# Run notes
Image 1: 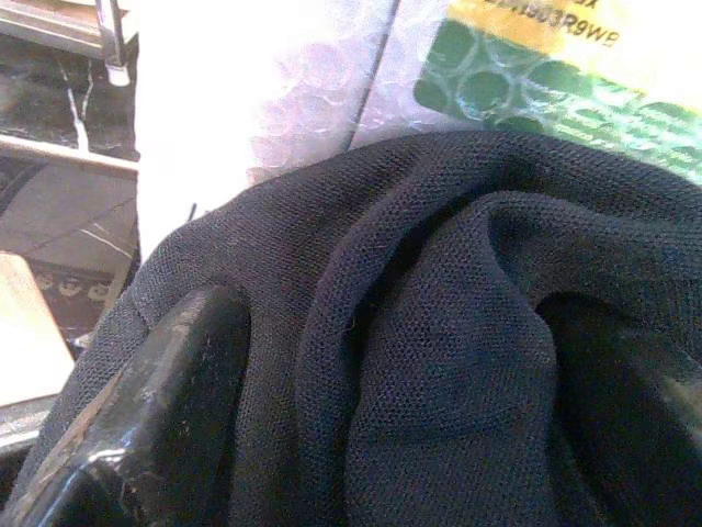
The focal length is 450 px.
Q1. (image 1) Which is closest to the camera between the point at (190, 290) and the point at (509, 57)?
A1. The point at (509, 57)

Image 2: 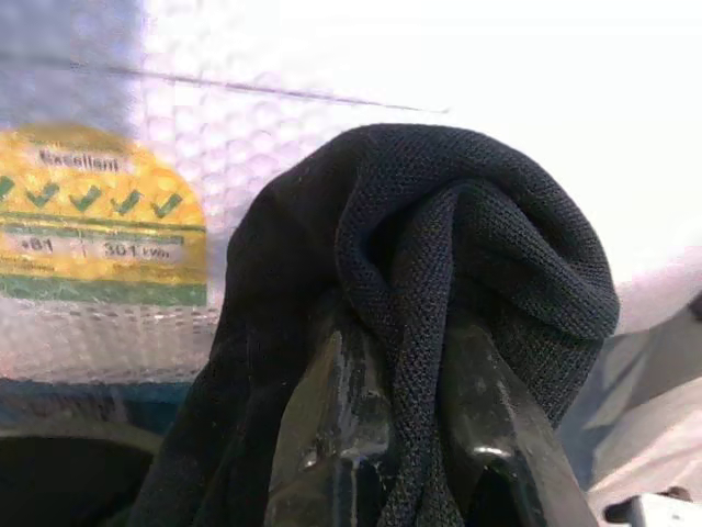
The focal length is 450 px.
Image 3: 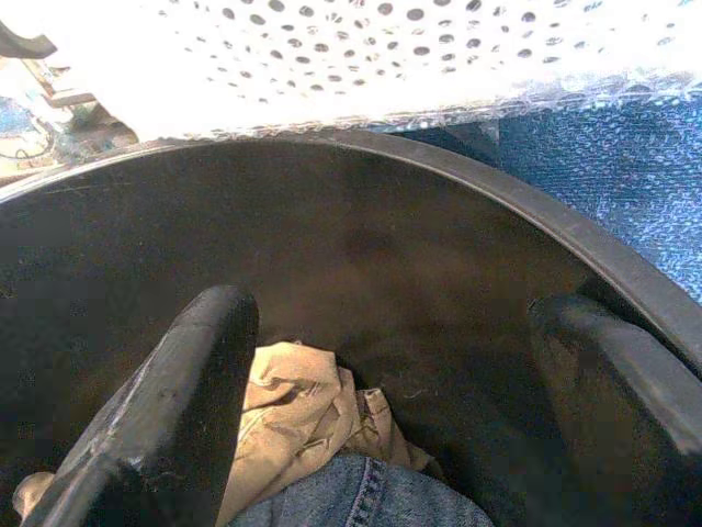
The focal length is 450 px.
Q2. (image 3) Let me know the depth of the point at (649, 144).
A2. Approx. 14.9 centimeters

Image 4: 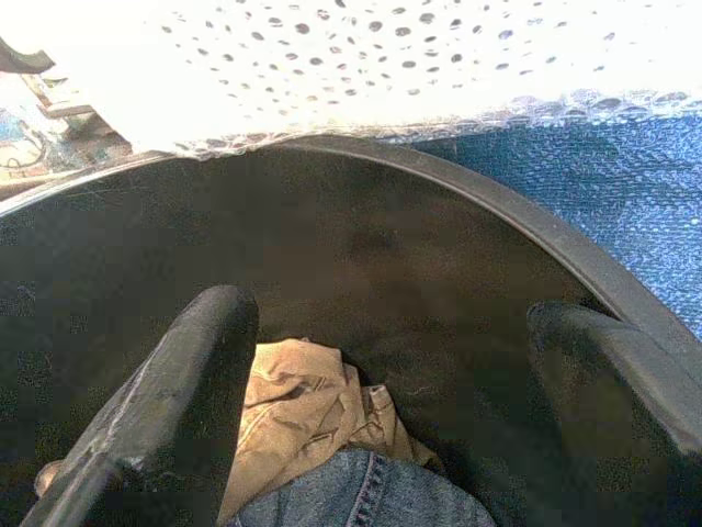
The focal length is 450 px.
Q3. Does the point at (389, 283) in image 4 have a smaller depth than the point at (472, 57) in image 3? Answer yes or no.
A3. No

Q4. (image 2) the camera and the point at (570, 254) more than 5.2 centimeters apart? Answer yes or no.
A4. Yes

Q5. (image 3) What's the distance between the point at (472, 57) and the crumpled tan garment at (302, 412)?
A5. Approx. 18.0 centimeters

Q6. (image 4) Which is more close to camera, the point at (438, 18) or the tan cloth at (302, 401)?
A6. The point at (438, 18)

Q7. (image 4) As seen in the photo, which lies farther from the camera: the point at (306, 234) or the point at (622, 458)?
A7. The point at (306, 234)

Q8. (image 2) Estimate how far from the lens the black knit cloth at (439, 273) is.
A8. Approx. 7.1 centimeters

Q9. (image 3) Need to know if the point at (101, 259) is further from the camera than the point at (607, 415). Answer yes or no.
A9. Yes

